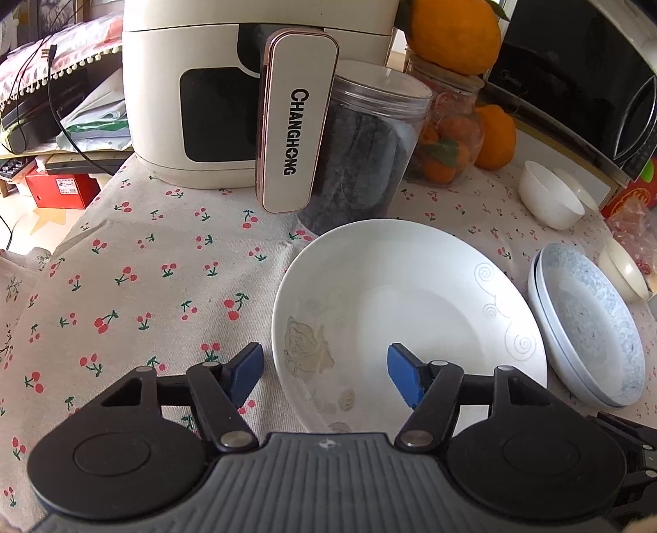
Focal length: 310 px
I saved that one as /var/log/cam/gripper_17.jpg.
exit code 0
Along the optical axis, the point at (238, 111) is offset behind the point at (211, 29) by 5.2 cm.
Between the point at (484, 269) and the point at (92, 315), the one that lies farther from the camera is the point at (484, 269).
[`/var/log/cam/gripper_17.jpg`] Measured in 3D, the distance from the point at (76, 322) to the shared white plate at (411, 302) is 22.0 cm.
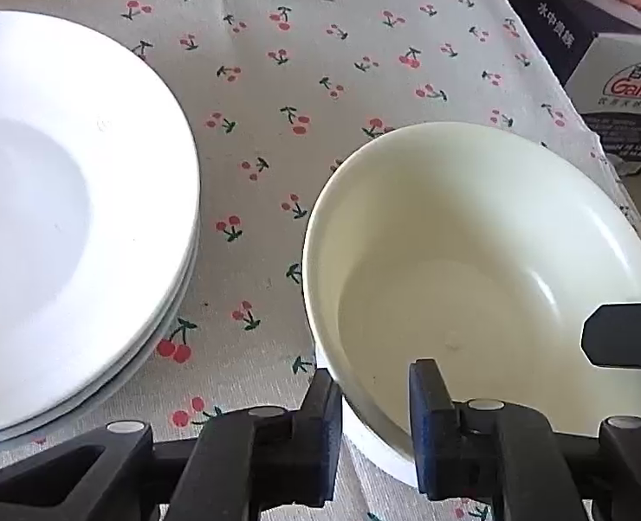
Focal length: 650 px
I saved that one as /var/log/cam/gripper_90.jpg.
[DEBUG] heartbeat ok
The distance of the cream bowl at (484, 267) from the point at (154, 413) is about 12.0 cm.
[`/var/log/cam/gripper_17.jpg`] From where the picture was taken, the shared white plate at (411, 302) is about 19.8 cm away.
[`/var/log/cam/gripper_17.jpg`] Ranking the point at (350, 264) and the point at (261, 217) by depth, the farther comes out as the point at (261, 217).
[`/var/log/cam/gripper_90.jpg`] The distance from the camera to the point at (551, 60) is 62.8 cm.
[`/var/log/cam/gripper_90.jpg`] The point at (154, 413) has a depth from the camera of 21.0 cm.
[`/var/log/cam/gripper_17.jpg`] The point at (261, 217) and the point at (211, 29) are 14.2 cm apart.
